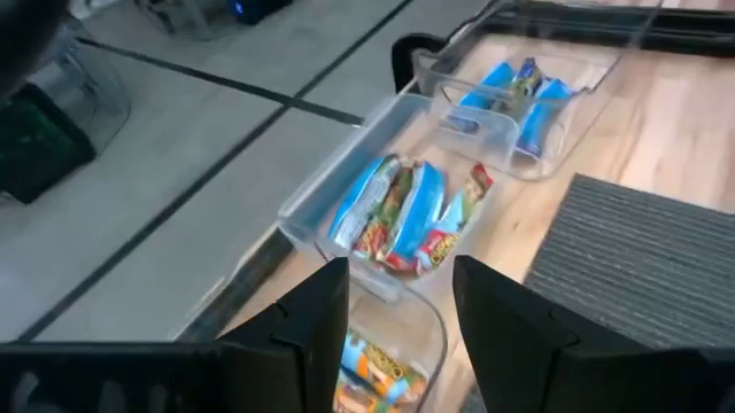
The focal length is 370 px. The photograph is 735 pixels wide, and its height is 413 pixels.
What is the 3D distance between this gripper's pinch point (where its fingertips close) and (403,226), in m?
0.229

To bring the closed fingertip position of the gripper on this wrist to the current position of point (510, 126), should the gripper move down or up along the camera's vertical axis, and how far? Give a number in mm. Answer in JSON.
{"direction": "up", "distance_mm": 92}

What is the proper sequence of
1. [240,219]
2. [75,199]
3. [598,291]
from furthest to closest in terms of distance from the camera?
[75,199]
[240,219]
[598,291]

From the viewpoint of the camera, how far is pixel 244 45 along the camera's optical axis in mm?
2858

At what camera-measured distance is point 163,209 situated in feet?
5.993

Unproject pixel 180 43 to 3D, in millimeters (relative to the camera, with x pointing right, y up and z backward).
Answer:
(-1621, 1432, -3160)

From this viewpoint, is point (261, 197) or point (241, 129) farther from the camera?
point (241, 129)

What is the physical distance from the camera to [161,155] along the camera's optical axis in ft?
7.010

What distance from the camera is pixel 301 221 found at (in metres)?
0.334

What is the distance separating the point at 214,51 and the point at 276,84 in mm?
938

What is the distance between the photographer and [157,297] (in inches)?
58.59

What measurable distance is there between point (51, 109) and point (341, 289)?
8.890 ft

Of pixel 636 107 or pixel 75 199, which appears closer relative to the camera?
pixel 636 107

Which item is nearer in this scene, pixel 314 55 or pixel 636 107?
pixel 636 107

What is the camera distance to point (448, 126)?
39.2cm

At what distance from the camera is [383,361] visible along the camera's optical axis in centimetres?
26.6

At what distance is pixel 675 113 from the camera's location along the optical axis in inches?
15.63

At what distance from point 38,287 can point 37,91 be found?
1.086 meters

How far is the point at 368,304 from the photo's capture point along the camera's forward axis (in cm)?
33.1

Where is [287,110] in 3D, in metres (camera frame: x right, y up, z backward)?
(-0.473, 0.570, -2.137)

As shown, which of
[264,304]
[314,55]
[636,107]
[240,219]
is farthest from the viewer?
[314,55]

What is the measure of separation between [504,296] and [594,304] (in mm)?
266

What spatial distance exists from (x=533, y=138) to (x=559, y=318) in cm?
36.1

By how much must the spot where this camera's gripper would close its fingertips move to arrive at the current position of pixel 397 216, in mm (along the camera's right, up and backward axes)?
(17, 13, -249)

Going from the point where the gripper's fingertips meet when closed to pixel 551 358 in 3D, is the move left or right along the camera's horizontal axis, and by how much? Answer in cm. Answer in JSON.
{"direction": "right", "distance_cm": 1.9}

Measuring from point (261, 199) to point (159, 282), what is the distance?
547 millimetres

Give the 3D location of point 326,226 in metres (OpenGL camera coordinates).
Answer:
(-0.043, -0.017, -0.368)
